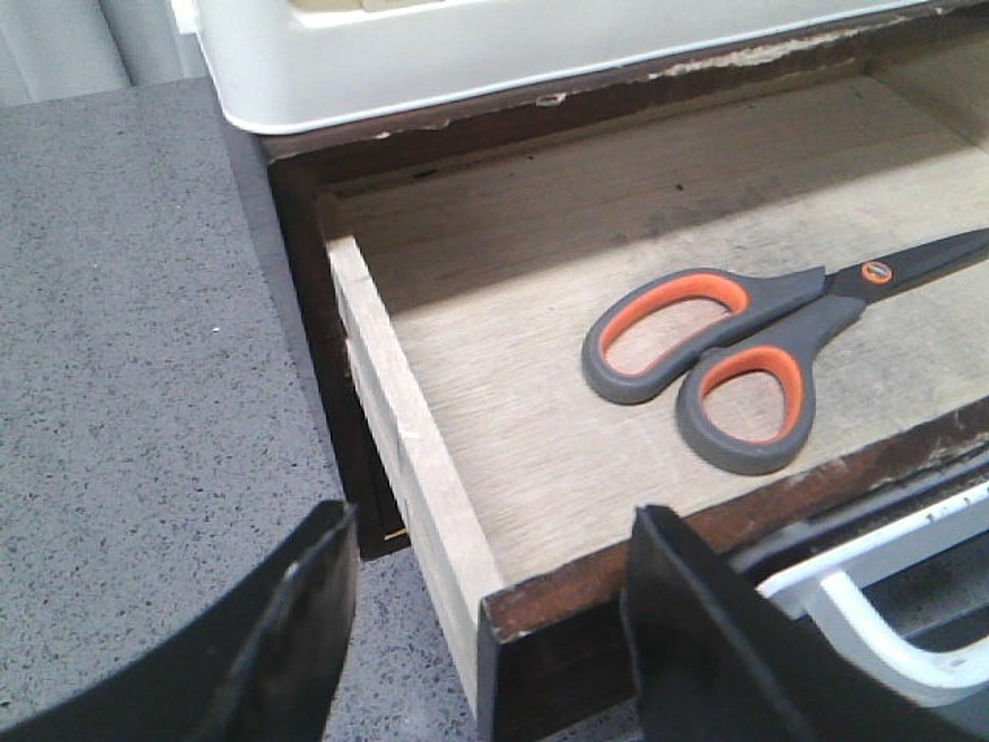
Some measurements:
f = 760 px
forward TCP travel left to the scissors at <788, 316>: 16 cm
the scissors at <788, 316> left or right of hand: Right
